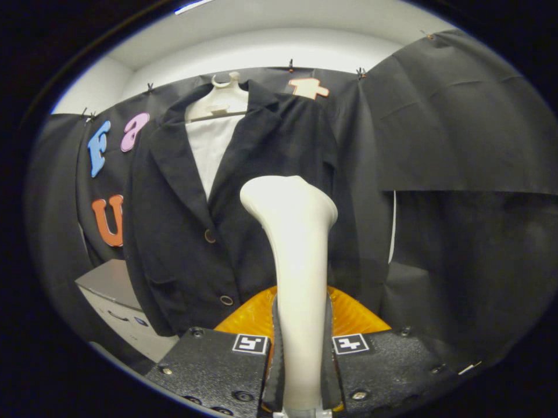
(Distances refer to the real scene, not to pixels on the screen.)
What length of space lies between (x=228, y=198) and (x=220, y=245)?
0.087 m

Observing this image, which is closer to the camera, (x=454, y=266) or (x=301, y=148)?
(x=301, y=148)

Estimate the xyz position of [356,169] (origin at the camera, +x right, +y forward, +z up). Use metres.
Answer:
(0.376, 0.854, 0.230)

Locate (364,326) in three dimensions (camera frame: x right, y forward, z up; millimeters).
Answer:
(43, 73, -73)

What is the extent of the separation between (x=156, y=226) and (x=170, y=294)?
0.497 feet

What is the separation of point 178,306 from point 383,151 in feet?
3.046

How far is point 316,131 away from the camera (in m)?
0.320

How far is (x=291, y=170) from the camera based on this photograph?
0.970 feet

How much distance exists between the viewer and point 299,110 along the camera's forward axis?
307 millimetres

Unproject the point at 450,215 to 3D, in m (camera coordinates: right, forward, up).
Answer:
(0.561, 0.422, -0.023)

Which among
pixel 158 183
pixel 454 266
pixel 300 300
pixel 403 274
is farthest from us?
pixel 403 274

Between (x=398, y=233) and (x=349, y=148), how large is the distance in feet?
1.793

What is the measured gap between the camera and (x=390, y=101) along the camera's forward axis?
21.65 inches

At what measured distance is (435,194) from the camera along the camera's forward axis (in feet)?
1.636

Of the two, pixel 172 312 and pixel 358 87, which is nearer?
pixel 172 312

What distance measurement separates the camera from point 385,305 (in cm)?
74.3

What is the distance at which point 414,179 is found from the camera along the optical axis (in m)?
0.519

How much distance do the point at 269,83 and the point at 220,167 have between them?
2.643 feet

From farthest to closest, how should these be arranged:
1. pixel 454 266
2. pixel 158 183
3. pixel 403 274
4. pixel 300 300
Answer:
pixel 403 274
pixel 454 266
pixel 158 183
pixel 300 300

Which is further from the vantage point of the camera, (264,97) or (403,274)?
(403,274)

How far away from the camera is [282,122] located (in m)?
0.298

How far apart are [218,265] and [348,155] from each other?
0.829 m

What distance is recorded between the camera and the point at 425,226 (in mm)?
574
